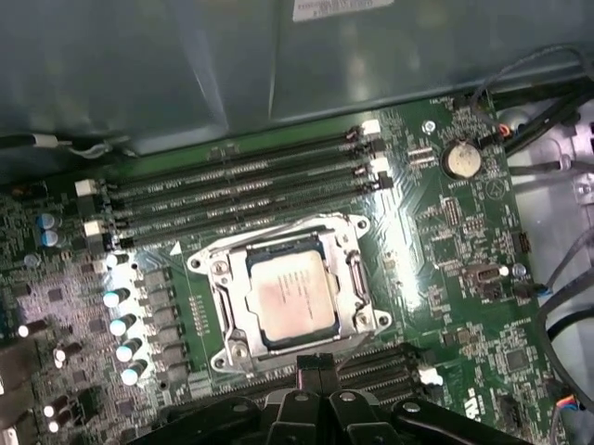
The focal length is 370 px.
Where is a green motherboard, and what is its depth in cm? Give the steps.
Position in the image: (444, 246)
Opposite edges: (35, 341), (528, 264)
Apparent size = √((528 − 35)² + (341 − 264)²) = 499 px
True size ≈ 28.0 cm
Distance = focal length × true size ÷ apparent size = 370 × 28.0 ÷ 499 = 20.8 cm
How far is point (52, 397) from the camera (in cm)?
19.1
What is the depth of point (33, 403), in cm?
18.9
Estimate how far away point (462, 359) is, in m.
0.214
